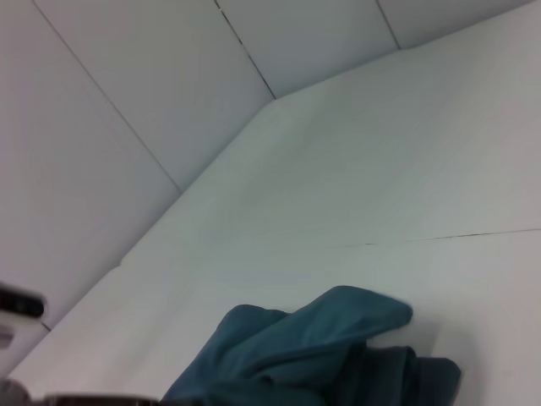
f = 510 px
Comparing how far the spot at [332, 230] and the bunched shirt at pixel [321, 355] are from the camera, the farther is the spot at [332, 230].
